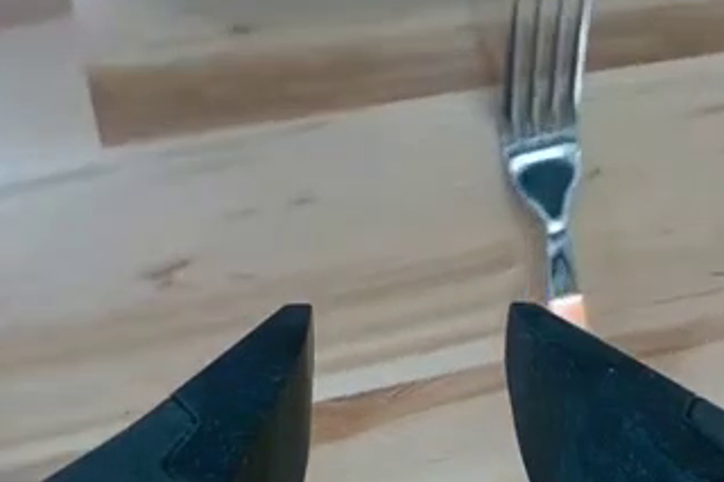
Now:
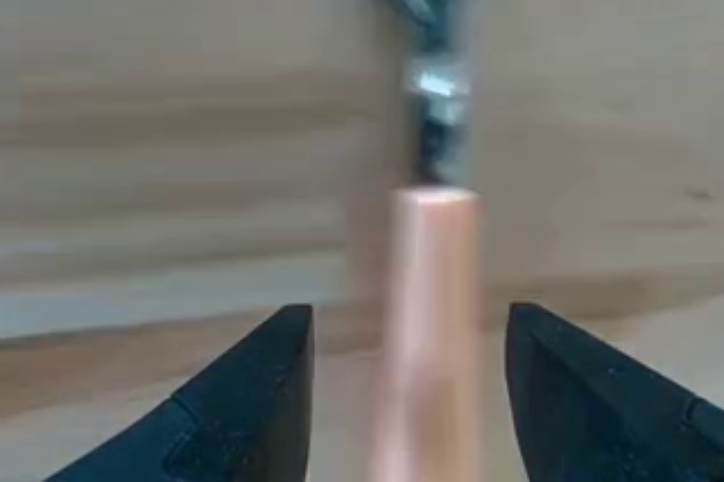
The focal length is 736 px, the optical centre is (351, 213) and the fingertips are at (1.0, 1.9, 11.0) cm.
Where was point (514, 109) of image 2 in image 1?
[600, 246]
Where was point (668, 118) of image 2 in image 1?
[692, 234]
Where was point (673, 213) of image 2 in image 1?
[704, 286]
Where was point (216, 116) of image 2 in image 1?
[444, 275]
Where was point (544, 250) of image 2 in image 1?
[625, 318]
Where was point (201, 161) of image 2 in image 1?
[437, 297]
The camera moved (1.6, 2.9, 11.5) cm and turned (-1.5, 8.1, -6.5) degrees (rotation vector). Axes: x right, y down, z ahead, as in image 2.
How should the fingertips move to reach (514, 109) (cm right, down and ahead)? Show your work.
Same point in image 1: (600, 246)
Lens distortion: small
Corrected for the turn = (600, 246) rotated by (1.5, -8.1, 6.5) degrees = (485, 247)
Shift in y = 247 - 109 = 138 px
Pixels from centre = 247 - 213 = 34 px
Depth = (focal length * move down - pixels from centre * move ahead) / shift = (736 * 2.9 - 34 * 11.5) / 138 = (2134.4 - 391) / 138 = 1743.4 / 138 = 12.6 cm
Right of the camera = (x - centre x) * depth / focal length = (514 - 351) * 12.6 / 736 = 2.8 cm
Down from the camera = (y - centre y) * depth / focal length = (109 - 213) * 12.6 / 736 = -1.8 cm
Offset = (right, down, depth) - fingertips = (2.8, -1.8, 12.6) - (1.0, 1.9, 11.0) = (1.8, -3.7, 1.6) cm
Between the fingers? no
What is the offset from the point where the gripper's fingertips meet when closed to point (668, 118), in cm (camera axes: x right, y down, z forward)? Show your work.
Same point in image 1: (692, 234)
Lens distortion: small
Corrected for the turn = (692, 234) rotated by (1.5, -8.1, 6.5) degrees = (569, 245)
Shift in y = 245 - 118 = 127 px
Pixels from centre = 245 - 213 = 32 px
Depth = (focal length * move down - pixels from centre * move ahead) / shift = (736 * 2.9 - 32 * 11.5) / 127 = (2134.4 - 368) / 127 = 1766.4 / 127 = 13.9 cm
Right of the camera = (x - centre x) * depth / focal length = (668 - 351) * 13.9 / 736 = 6.0 cm
Down from the camera = (y - centre y) * depth / focal length = (118 - 213) * 13.9 / 736 = -1.8 cm
Offset = (right, down, depth) - fingertips = (6.0, -1.8, 13.9) - (1.0, 1.9, 11.0) = (5.0, -3.7, 2.9) cm
Between the fingers? no
